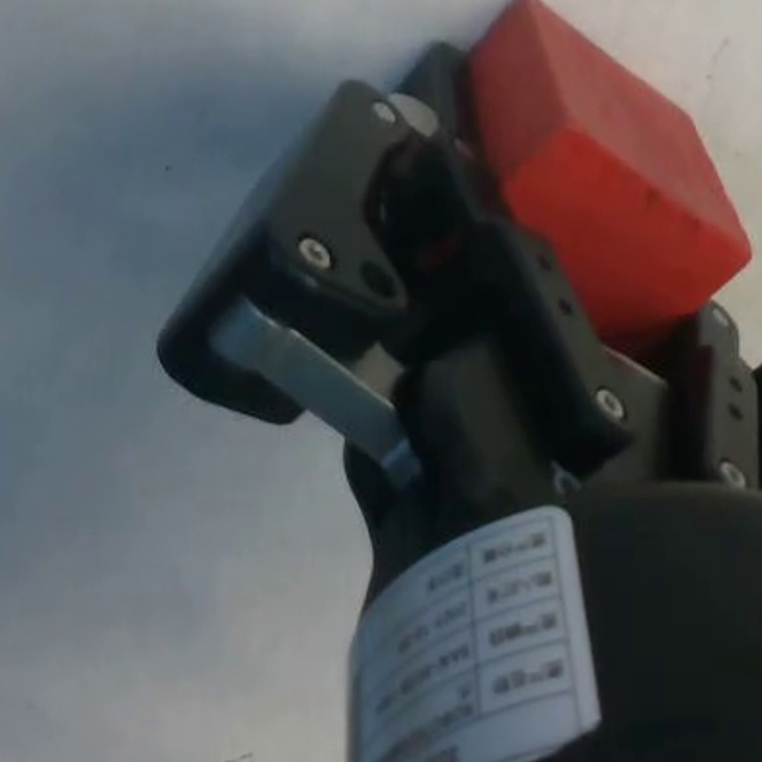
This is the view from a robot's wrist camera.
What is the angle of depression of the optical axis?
47 deg
